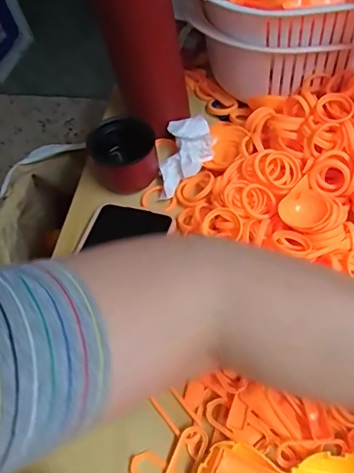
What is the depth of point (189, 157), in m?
0.440
